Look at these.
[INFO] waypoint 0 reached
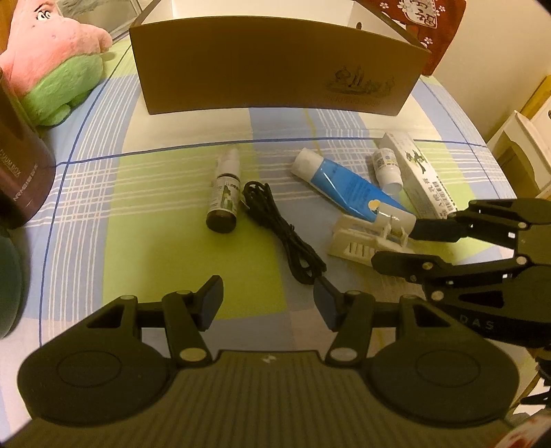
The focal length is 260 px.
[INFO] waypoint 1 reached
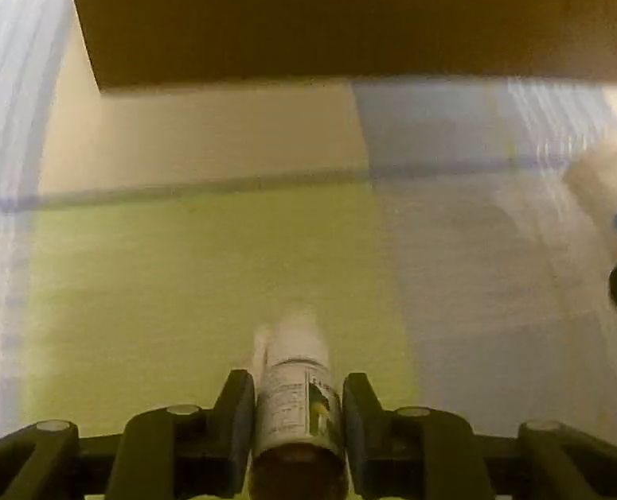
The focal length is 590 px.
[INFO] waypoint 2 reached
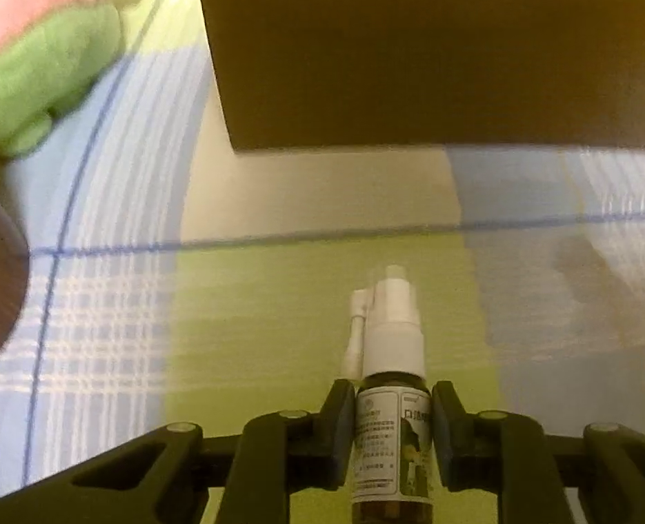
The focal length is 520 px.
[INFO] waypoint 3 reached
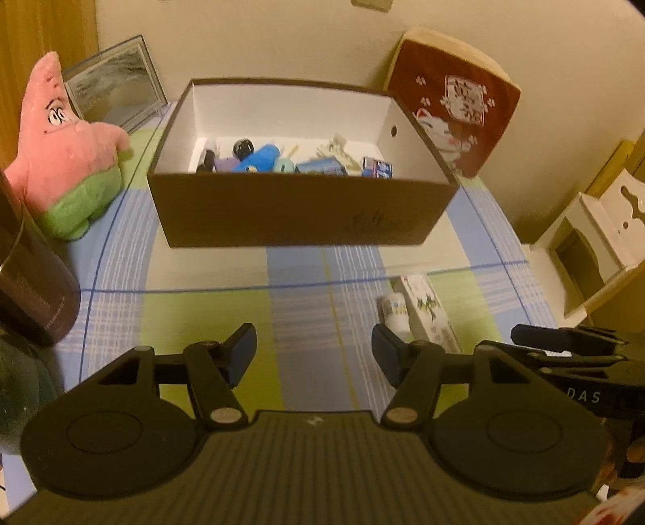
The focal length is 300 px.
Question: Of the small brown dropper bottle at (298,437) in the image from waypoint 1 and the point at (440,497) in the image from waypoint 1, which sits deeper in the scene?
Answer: Of the small brown dropper bottle at (298,437) in the image from waypoint 1 and the point at (440,497) in the image from waypoint 1, the more remote from the camera is the small brown dropper bottle at (298,437) in the image from waypoint 1.

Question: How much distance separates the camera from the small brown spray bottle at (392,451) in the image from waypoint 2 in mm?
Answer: The distance from the camera to the small brown spray bottle at (392,451) in the image from waypoint 2 is 115 millimeters.

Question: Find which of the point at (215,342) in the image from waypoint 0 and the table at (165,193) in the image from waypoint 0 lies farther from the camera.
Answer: Of the point at (215,342) in the image from waypoint 0 and the table at (165,193) in the image from waypoint 0, the more distant from the viewpoint is the table at (165,193) in the image from waypoint 0.

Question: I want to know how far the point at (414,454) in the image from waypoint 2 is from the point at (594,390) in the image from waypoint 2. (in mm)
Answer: Taking depth into account, the point at (414,454) in the image from waypoint 2 and the point at (594,390) in the image from waypoint 2 are 140 millimeters apart.

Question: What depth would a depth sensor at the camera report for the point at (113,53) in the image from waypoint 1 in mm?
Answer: The picture puts the point at (113,53) in the image from waypoint 1 at a depth of 246 millimeters.

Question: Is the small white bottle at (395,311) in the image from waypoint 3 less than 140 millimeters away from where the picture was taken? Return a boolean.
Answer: False

